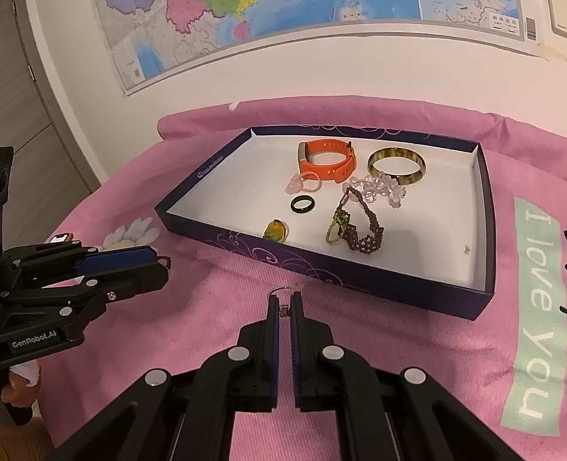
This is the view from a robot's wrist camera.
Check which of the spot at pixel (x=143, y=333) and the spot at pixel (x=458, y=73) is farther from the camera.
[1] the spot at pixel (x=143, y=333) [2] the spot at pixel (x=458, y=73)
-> 2
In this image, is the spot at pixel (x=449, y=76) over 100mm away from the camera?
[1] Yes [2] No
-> 1
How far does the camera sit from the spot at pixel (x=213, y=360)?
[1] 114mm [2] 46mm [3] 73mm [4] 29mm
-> 3
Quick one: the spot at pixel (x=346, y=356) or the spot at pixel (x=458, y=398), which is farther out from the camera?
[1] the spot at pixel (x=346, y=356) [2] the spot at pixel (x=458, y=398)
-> 2
